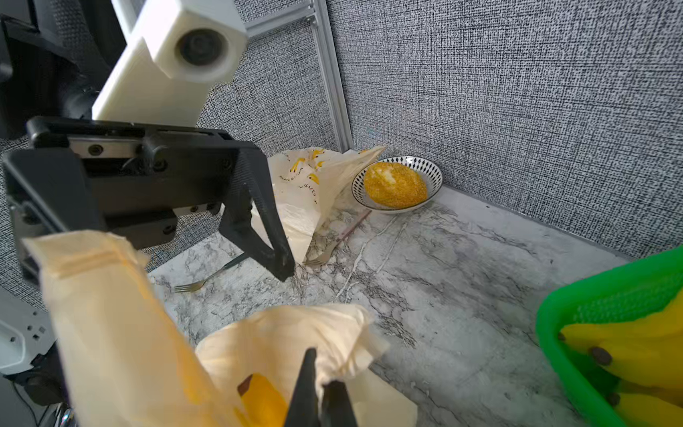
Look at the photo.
From where this photo was taken, how far away is the surface at (311,297) in centimeters? 50.6 centimeters
So how far away from us is the patterned bowl seen at (432,174) in this picture in centimeters? 65.9 centimeters
How much distance separates the camera from the surface at (330,268) in centimeters? 55.1 centimeters
need distance the surface at (311,297) to the patterned bowl seen at (432,174)
Use centimeters. 39.2 centimeters
Would you say the surface at (596,166) or the surface at (52,121) is farther from the camera? the surface at (596,166)
Where along the depth axis is the surface at (7,74), counting from the camera in centimeters? 15.0 centimeters
